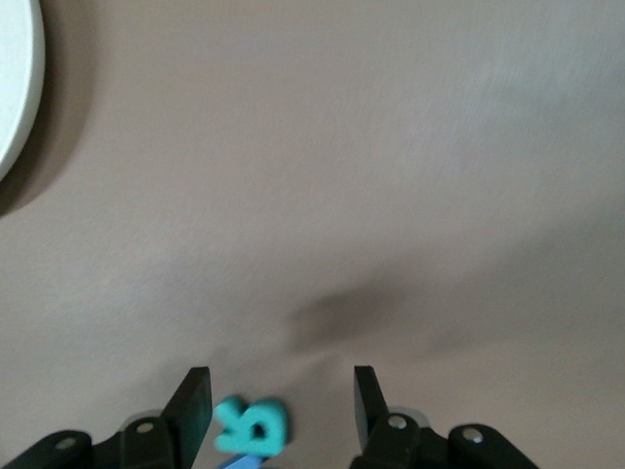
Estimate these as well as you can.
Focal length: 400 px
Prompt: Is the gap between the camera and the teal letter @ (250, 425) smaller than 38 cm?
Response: Yes

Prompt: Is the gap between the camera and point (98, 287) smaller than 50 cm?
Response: Yes

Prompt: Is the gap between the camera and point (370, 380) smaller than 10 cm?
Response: No

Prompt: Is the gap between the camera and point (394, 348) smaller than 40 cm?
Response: Yes

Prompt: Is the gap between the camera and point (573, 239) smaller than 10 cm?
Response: No

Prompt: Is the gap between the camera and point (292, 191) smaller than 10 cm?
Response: No

